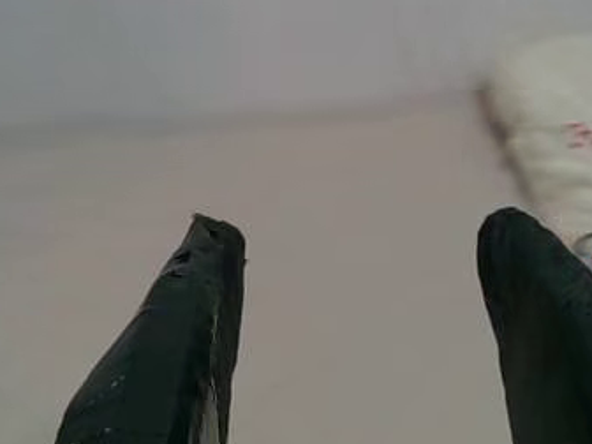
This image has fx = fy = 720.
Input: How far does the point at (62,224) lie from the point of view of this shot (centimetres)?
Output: 76.4 cm
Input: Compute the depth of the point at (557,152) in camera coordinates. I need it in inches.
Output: 27.6 in
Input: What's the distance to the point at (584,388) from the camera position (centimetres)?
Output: 7.2 cm
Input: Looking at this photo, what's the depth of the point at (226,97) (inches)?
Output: 35.2 in
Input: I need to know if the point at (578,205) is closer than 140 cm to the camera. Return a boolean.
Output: true
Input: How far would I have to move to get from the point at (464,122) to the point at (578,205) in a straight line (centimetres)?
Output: 23.8 cm
